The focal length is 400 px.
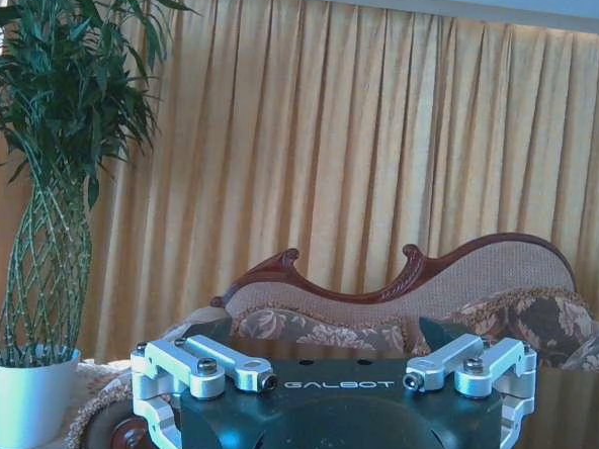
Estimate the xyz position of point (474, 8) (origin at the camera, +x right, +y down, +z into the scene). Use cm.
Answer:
(99.0, -122.5, 225.4)

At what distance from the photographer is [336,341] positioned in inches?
61.31

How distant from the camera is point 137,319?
2283 millimetres

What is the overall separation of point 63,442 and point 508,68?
9.777ft

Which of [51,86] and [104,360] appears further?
[104,360]

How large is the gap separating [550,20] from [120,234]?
2759 millimetres

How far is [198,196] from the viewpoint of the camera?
7.665 feet

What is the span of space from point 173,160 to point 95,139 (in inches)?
29.67

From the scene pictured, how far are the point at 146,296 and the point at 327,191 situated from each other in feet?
3.96

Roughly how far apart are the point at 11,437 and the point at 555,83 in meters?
3.29

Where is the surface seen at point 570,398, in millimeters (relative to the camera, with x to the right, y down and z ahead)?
(375, 242, 537)

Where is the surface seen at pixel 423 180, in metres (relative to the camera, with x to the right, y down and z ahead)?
(0.717, -0.254, 2.302)

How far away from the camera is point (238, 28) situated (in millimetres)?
2340

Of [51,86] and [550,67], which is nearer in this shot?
[51,86]

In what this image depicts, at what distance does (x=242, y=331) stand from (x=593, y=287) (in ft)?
7.03

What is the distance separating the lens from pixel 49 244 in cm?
173.4

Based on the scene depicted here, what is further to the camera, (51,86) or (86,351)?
(86,351)

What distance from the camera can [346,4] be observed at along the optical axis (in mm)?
2353

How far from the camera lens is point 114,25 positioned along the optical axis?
1761 mm

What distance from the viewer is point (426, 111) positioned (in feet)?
7.59

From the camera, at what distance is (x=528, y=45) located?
239.8 centimetres
